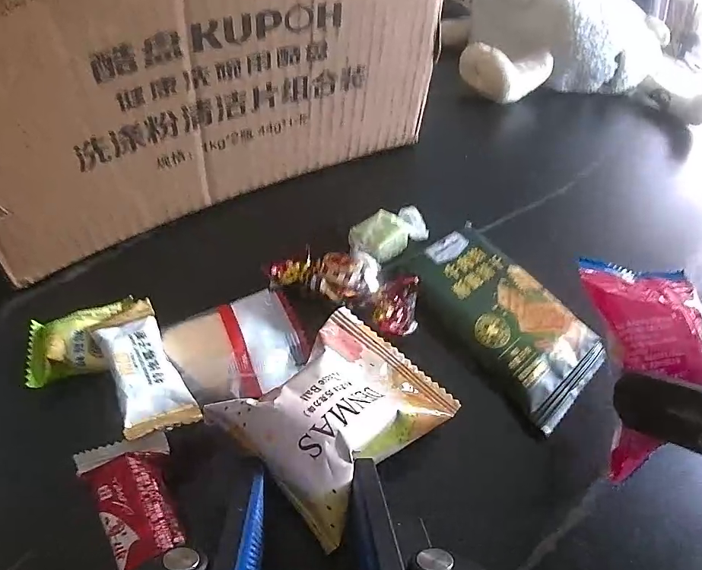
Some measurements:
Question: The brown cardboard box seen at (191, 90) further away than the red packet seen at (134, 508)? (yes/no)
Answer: yes

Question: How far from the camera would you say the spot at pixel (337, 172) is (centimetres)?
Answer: ~24.4cm

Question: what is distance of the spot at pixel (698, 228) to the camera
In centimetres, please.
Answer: ~25.8cm

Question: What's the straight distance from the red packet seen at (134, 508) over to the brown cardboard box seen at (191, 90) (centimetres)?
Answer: ~15.2cm

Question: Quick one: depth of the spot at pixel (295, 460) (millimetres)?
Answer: ~106mm

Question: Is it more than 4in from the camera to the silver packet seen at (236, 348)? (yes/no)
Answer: yes

